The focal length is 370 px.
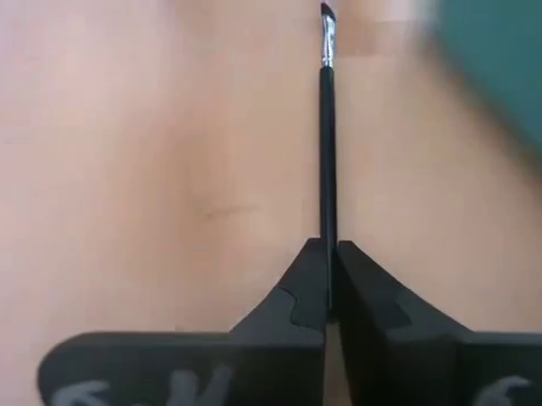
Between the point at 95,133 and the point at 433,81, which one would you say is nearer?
the point at 95,133

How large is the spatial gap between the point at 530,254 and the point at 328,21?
137 mm

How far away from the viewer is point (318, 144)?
0.451ft

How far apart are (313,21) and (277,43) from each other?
0.086 feet

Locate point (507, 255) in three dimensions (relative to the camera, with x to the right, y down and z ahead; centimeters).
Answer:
(7.7, 1.7, 11.3)

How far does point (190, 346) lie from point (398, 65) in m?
0.164

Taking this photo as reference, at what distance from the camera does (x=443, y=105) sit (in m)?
0.151

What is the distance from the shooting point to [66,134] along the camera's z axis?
13.8cm

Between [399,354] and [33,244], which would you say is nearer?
[399,354]

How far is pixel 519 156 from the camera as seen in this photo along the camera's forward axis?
136mm

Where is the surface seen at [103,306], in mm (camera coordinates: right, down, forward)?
(-46, 29, 104)

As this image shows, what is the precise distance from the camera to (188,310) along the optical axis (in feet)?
0.339

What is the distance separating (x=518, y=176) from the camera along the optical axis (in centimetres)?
13.1

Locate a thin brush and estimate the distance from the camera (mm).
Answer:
[325, 147], 133 mm

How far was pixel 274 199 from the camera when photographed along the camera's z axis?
0.124m

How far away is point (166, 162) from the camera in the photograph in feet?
0.432

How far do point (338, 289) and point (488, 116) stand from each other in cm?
11.1

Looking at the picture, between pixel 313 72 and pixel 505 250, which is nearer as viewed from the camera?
pixel 505 250
